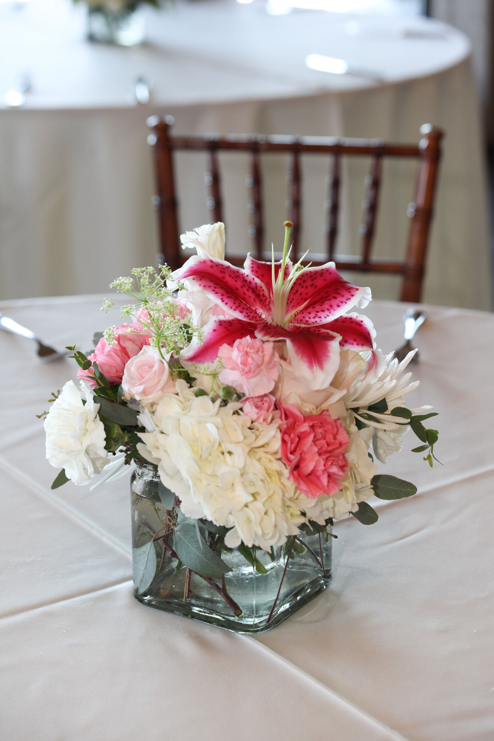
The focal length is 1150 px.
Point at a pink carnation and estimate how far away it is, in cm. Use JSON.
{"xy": [313, 450], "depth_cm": 72.6}
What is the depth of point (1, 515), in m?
0.95
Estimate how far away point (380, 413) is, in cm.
78.4
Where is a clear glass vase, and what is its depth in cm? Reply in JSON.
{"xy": [237, 584], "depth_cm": 79.4}
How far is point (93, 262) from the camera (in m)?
2.23
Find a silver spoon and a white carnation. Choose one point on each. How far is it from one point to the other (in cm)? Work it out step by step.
Silver spoon: pixel (409, 333), depth ≈ 130.4 cm
White carnation: pixel (75, 434), depth ≈ 74.8 cm
Difference across the image ≈ 30.7 cm
Depth difference = 130.4 - 74.8 = 55.6 cm
Straight-line distance = sqrt(difference across the image^2 + depth difference^2) = sqrt(30.7^2 + 55.6^2) = 63.5 cm
